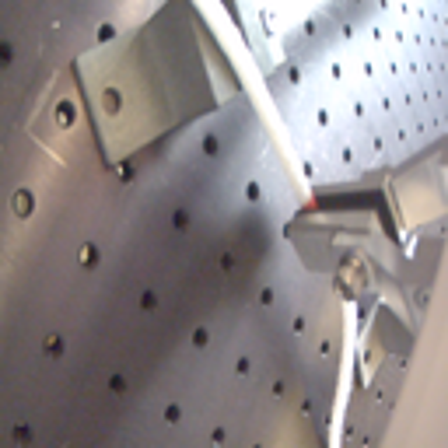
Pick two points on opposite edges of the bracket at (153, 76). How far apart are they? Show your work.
Real size: about 3.6 cm
Edge pixels: (90, 113), (199, 50)
Apparent size = sqrt((199 - 90)^2 + (113 - 50)^2) = 126 px
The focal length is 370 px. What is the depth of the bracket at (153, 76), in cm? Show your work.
Depth = focal length * real size / apparent size = 370 * 3.6 / 126 = 10.6 cm
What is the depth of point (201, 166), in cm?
13.1
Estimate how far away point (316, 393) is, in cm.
17.7
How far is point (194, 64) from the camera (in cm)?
10.2
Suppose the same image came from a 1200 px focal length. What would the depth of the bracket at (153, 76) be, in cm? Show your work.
Depth = focal length * real size / apparent size = 1200 * 3.6 / 126 = 34.3 cm
